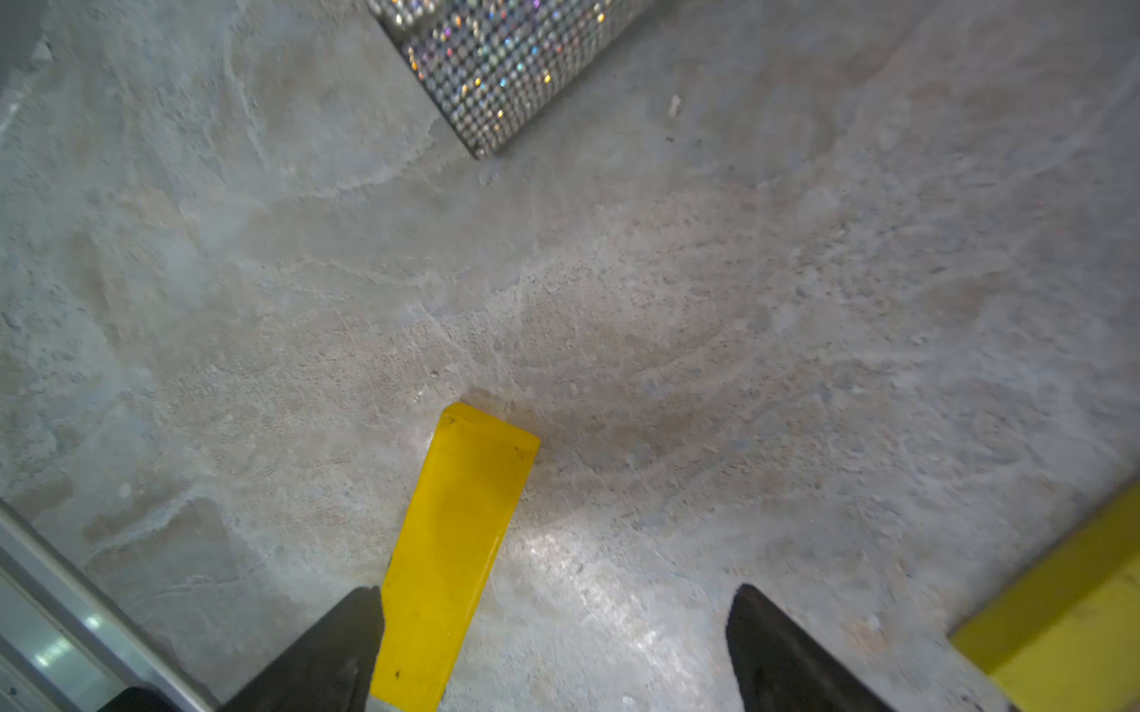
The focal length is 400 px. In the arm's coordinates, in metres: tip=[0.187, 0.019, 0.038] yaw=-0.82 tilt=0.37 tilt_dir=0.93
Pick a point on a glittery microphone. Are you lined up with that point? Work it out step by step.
Glittery microphone: at (493, 61)
Spot straight below the gripper: (560, 532)
Offset right in the picture ≈ -0.012 m
Offset up in the picture ≈ 0.113 m
Picture right, in the arm's axes = (cos(yaw), sin(yaw)) = (cos(-0.82), sin(-0.82)) = (0.682, -0.731)
Picture up, in the arm's axes = (-sin(yaw), cos(yaw)) = (0.731, 0.682)
Move = offset right × picture right + offset up × picture up = -0.012 × (0.682, -0.731) + 0.113 × (0.731, 0.682) = (0.074, 0.086) m
New position = tip + move = (0.187, 0.019) + (0.074, 0.086) = (0.261, 0.105) m
Length of the move = √(0.074² + 0.086²) = 0.113 m
Lined up (within 0.02 m)? 0.113 ≥ 0.02, so no
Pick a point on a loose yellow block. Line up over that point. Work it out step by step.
Loose yellow block: at (456, 542)
Spot straight below the gripper: (560, 532)
Offset right in the picture ≈ -0.030 m
Offset up in the picture ≈ 0.003 m
Picture right, in the arm's axes = (cos(yaw), sin(yaw)) = (cos(-0.82), sin(-0.82)) = (0.682, -0.731)
Picture up, in the arm's axes = (-sin(yaw), cos(yaw)) = (0.731, 0.682)
Move = offset right × picture right + offset up × picture up = -0.030 × (0.682, -0.731) + 0.003 × (0.731, 0.682) = (-0.018, 0.024) m
New position = tip + move = (0.187, 0.019) + (-0.018, 0.024) = (0.169, 0.043) m
Length of the move = √((-0.018)² + 0.024²) = 0.030 m
Lined up already (within 0.02 m)? 0.030 ≥ 0.02, so no
